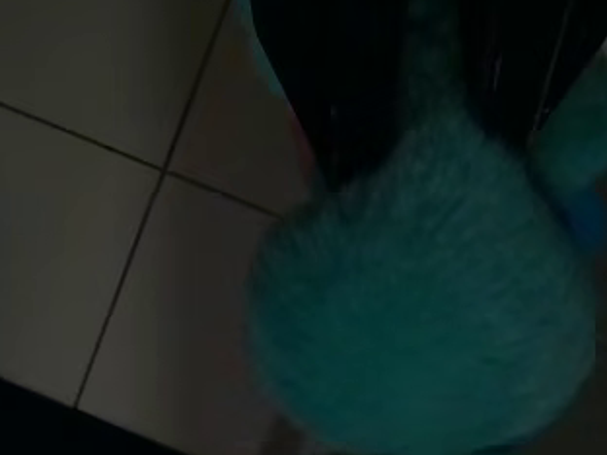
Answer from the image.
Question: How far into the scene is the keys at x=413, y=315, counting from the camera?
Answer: 0.101 m

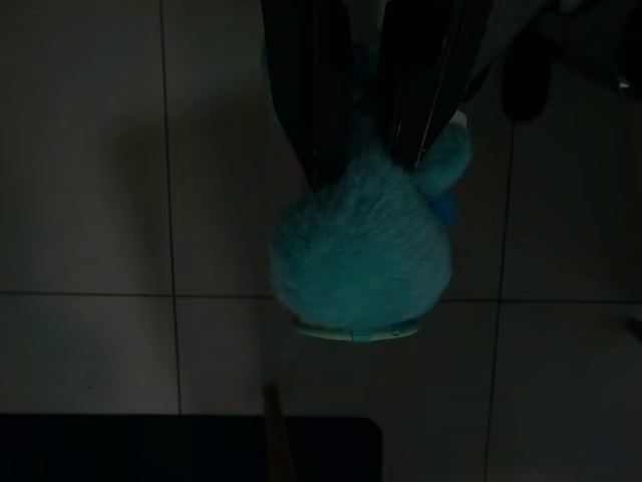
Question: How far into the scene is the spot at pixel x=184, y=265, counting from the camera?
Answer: 0.770 m

